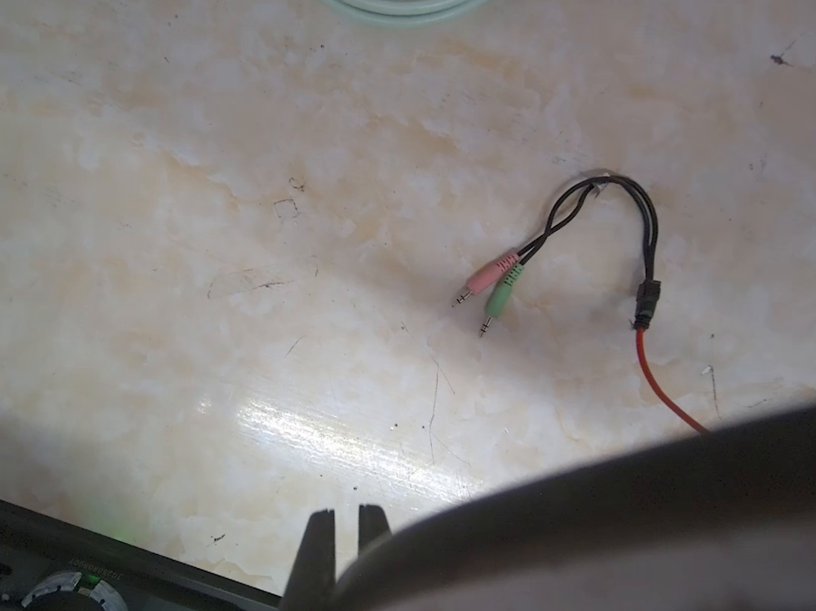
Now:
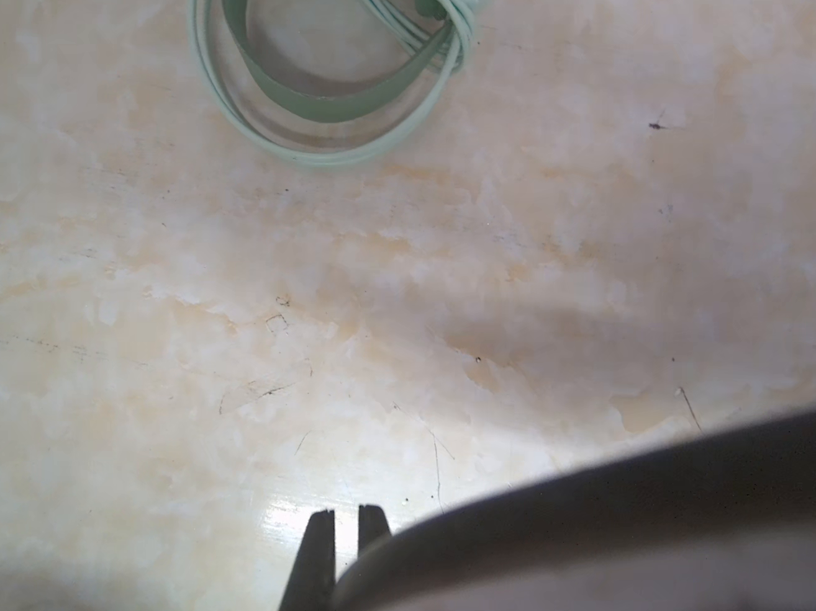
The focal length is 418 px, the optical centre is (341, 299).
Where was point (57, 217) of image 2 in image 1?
[34, 21]
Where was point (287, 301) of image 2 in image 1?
[302, 184]
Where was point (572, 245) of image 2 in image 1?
[640, 185]
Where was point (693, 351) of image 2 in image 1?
[737, 330]
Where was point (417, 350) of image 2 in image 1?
[439, 270]
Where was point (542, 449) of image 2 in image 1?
[549, 401]
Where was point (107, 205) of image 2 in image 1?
[98, 19]
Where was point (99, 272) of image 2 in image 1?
[82, 104]
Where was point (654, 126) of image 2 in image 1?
[777, 59]
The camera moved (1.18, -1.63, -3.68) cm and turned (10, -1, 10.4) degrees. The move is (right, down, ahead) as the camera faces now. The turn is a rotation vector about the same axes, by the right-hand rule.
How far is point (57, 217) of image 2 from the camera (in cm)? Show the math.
Match in image 1: (34, 21)
Lens distortion: small, but non-square pixels can throw off triangulation
Estimated depth ≈ 29.3 cm
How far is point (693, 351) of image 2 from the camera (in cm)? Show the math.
Match in image 1: (737, 330)
Lens distortion: small
With the camera's turn undone = (737, 330) rotated by (-10, 1, -10.4) degrees = (762, 330)
Shift in x = 762 - 693 = 69 px
Pixels from centre = 762 - 341 = 421 px
Depth = (focal length · move right - pixels from centre · move ahead) / shift = (418 · 1.18 - 421 · (-3.68)) / 69 = (493.24 - (-1549.28)) / 69 = 2042.52 / 69 = 29.6 cm
